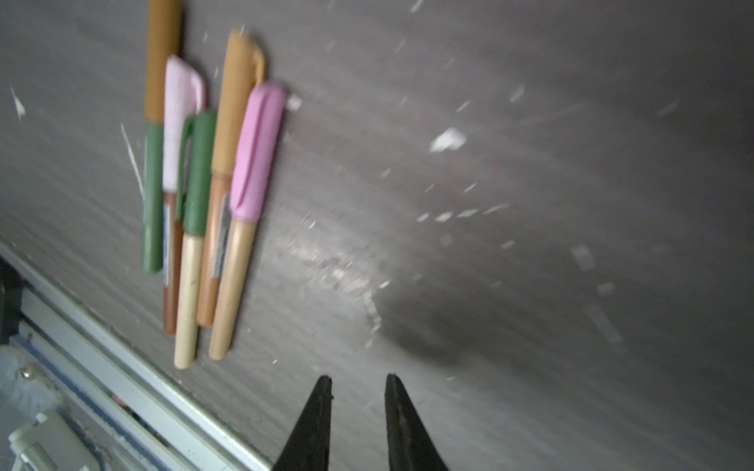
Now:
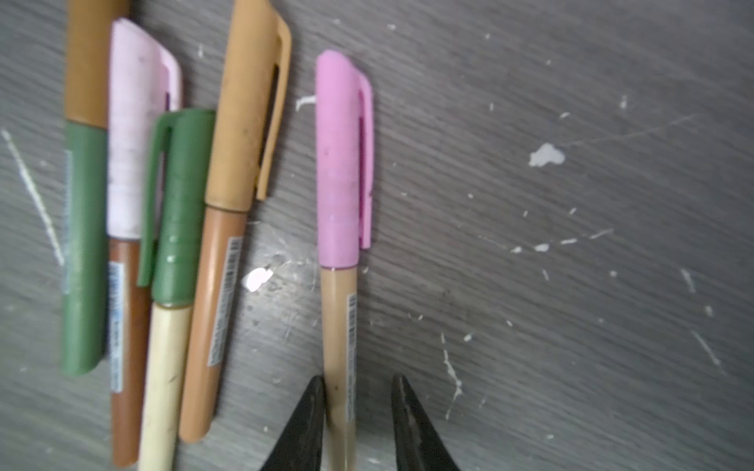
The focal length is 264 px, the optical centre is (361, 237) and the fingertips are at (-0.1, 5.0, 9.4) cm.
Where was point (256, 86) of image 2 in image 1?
[238, 94]
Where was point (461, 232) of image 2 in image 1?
[379, 200]
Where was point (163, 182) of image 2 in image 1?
[189, 157]
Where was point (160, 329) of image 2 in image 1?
[187, 249]
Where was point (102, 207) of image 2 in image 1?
[160, 171]
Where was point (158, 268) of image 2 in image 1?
[186, 210]
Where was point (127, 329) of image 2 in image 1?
[171, 246]
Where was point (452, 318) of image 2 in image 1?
[373, 267]
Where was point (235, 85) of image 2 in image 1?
[227, 94]
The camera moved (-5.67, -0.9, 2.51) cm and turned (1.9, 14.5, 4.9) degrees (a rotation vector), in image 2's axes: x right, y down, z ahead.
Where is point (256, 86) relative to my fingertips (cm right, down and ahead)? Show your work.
In image 1: (238, 94)
Lens distortion: small
Without the rotation = (238, 94) rotated by (-1.9, -14.5, -4.9) degrees = (133, 97)
Parallax in x = 133 - 256 = -123 px
Pixels from centre = 133 - 361 = -228 px
Depth = (focal length * move right - pixels from centre * move ahead) / parallax = (264 * (-5.67) - (-228) * 2.51) / (-123) = (-1496.88 - (-572.28)) / (-123) = -924.6 / (-123) = 7.5 cm
Right of the camera ≈ -3.0 cm
Down from the camera ≈ -4.0 cm
Offset = (right, down, depth) - fingertips = (-3.0, -4.0, 7.5) - (-0.1, 5.0, 9.4) = (-2.9, -9.0, -1.9) cm
Is that point where the fingertips would close? no
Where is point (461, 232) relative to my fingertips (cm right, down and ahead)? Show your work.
In image 1: (379, 200)
Lens distortion: small
Without the rotation = (379, 200) rotated by (-1.9, -14.5, -4.9) degrees = (309, 210)
Parallax in x = 309 - 461 = -152 px
Pixels from centre = 309 - 361 = -52 px
Depth = (focal length * move right - pixels from centre * move ahead) / parallax = (264 * (-5.67) - (-52) * 2.51) / (-152) = (-1496.88 - (-130.52)) / (-152) = -1366.36 / (-152) = 9.0 cm
Right of the camera = (x - centre x) * depth / focal length = (461 - 361) * 9.0 / 264 = 3.4 cm
Down from the camera = (y - centre y) * depth / focal length = (232 - 237) * 9.0 / 264 = -0.2 cm
Offset = (right, down, depth) - fingertips = (3.4, -0.2, 9.0) - (-0.1, 5.0, 9.4) = (3.5, -5.2, -0.4) cm
Is that point where the fingertips would close? no
